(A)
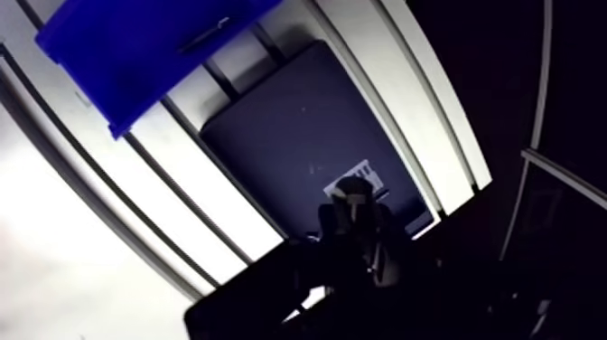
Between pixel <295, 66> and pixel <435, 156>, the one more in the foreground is pixel <295, 66>.
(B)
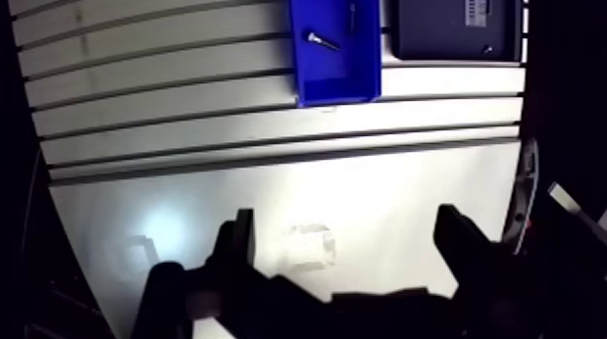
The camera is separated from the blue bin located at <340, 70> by 50.3 cm.
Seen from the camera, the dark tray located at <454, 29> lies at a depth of 48.6 cm.
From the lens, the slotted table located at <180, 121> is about 50.9 cm away.
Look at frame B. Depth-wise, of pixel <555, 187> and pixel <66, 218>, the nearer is pixel <66, 218>.
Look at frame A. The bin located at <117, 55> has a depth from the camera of 26.1 cm.
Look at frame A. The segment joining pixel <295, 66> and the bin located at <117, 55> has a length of 15.4 cm.
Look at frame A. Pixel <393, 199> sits 33.7 cm from the camera.
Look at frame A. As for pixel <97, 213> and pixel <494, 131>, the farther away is pixel <494, 131>.
